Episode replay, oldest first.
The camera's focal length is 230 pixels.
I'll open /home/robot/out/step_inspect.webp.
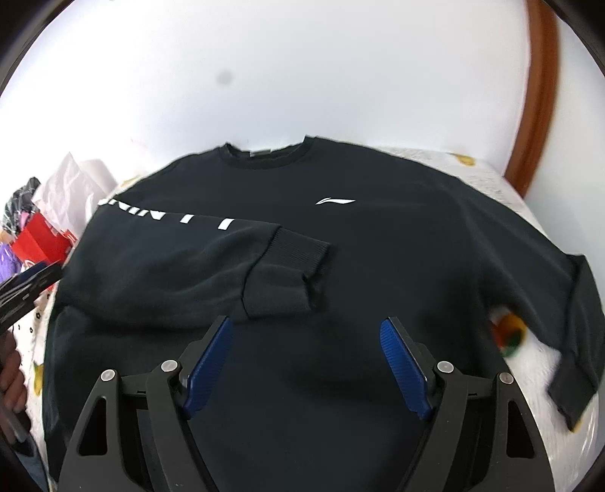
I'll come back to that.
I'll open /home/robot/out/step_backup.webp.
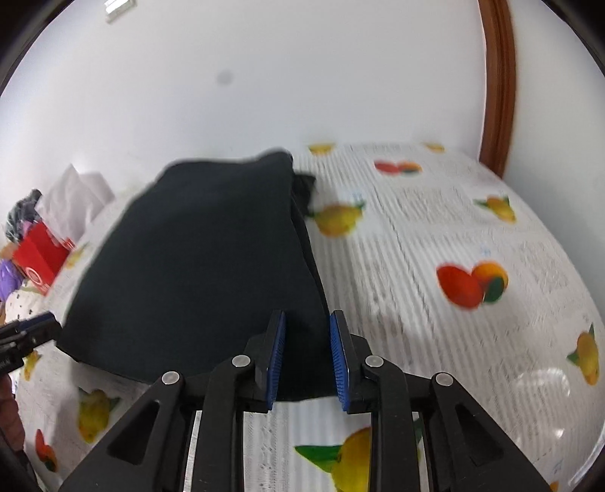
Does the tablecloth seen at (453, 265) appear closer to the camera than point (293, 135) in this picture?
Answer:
yes
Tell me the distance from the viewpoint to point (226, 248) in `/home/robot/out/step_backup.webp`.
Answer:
~153 millimetres
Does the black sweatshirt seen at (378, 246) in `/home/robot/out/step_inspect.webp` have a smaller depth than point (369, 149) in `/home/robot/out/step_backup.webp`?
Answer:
yes
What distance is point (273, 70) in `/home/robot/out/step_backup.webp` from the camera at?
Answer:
~326 millimetres
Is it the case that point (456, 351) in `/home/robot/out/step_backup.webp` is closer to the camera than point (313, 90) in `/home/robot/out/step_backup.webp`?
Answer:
yes
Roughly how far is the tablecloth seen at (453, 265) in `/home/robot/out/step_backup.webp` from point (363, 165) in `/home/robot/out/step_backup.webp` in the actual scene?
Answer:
~229 millimetres
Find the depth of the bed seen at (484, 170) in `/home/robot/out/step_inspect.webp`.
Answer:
~329 millimetres
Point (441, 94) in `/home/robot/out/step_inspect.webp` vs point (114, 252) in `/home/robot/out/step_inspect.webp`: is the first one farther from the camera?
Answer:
yes
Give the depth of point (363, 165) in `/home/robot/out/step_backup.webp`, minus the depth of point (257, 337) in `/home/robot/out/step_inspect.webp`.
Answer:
182 millimetres
